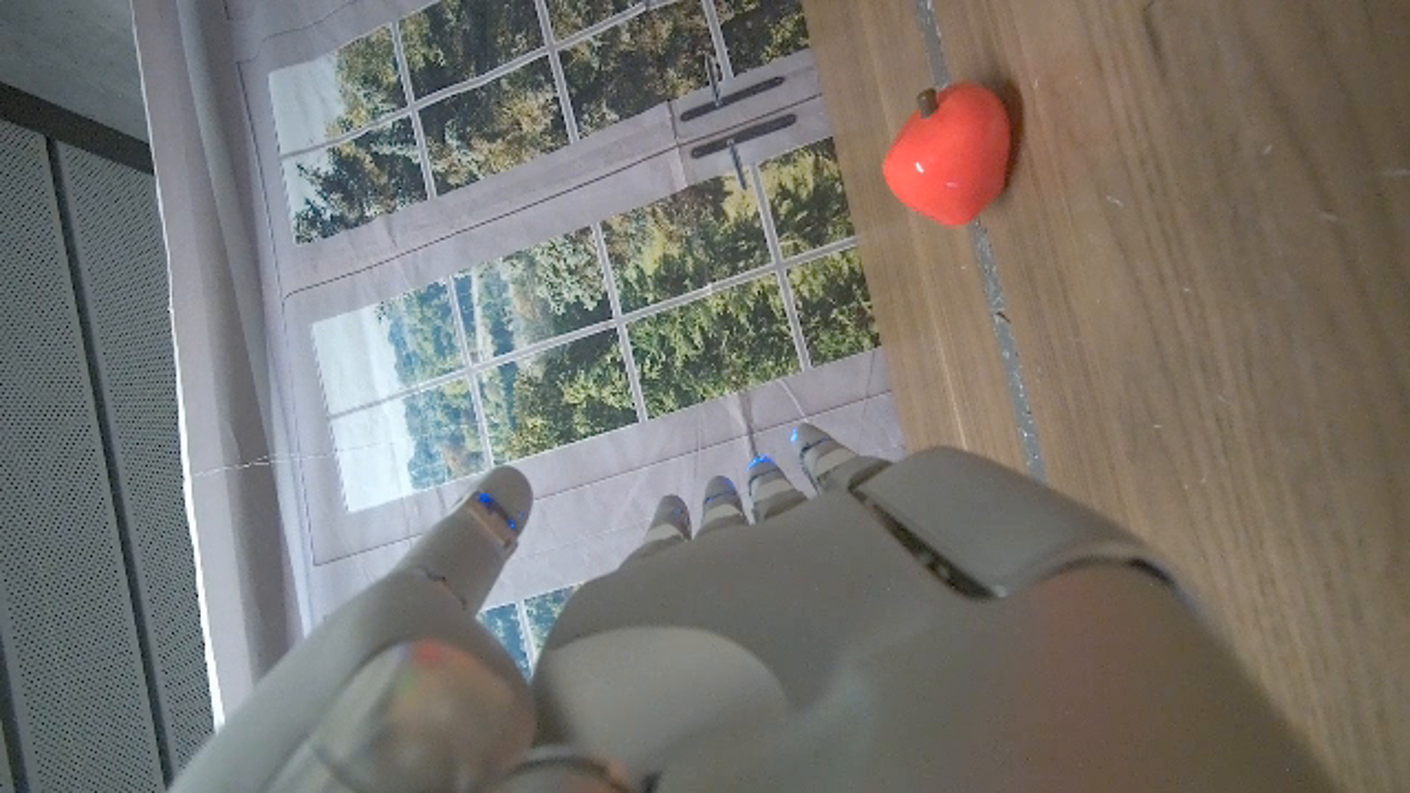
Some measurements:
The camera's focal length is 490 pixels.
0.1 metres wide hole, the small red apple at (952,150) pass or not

yes

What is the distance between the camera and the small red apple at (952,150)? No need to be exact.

0.24 metres

